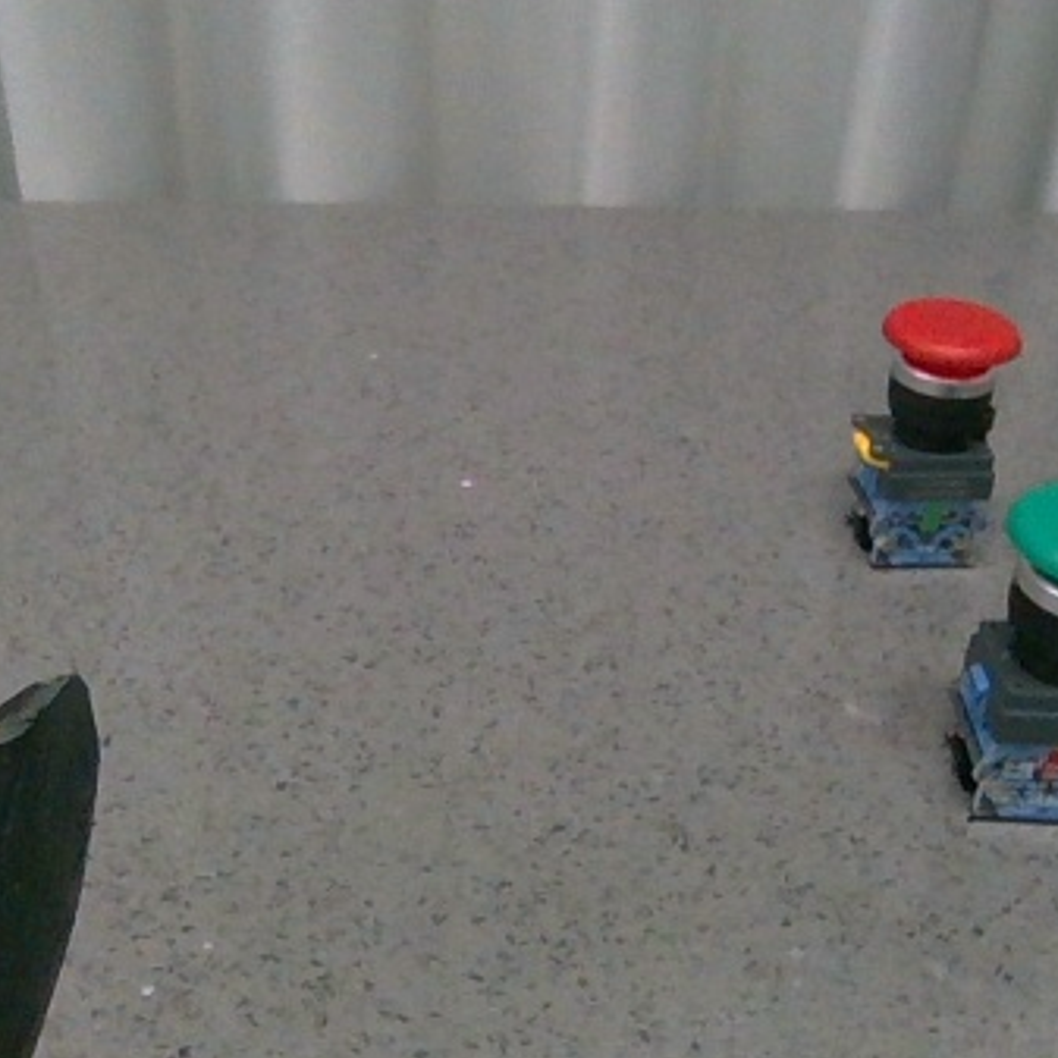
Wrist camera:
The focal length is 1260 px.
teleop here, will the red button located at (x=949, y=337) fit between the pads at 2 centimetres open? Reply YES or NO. NO.
